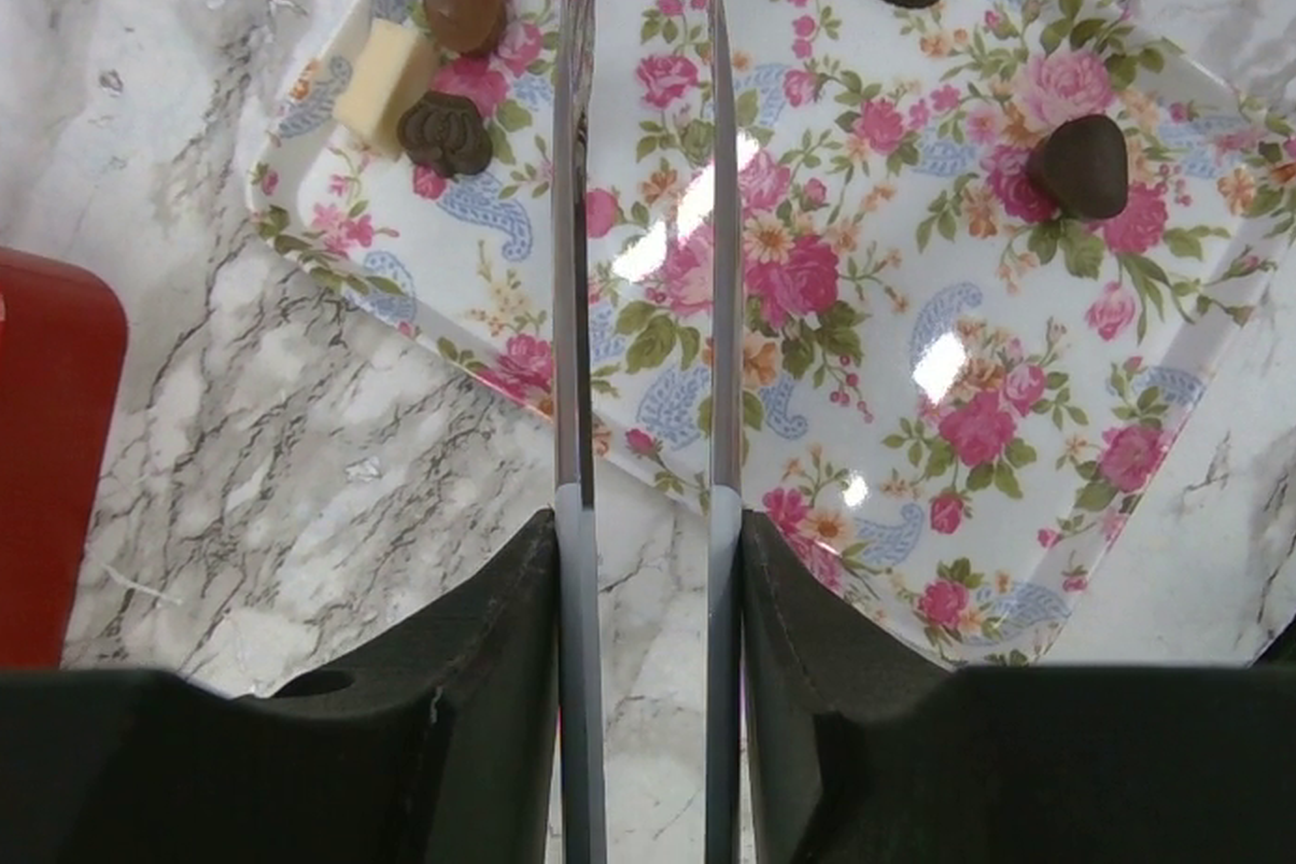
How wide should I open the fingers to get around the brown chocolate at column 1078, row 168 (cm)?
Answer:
3.1
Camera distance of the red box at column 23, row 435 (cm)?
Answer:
21.6
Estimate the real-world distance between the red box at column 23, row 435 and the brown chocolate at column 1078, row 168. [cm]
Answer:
31.7
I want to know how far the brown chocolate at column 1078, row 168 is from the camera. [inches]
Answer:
10.1
